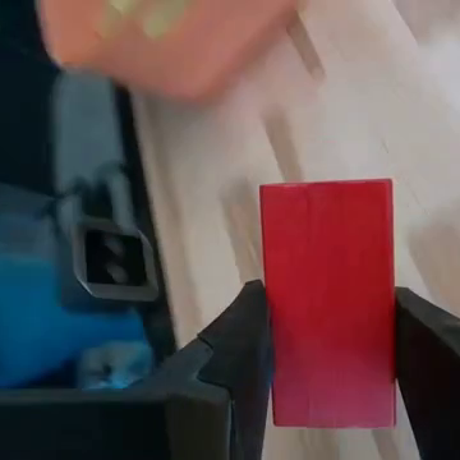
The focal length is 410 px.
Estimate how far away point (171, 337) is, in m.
0.23
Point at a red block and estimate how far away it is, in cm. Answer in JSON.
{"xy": [327, 224], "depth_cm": 9.3}
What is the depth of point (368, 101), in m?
0.19
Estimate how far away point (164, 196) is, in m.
0.27
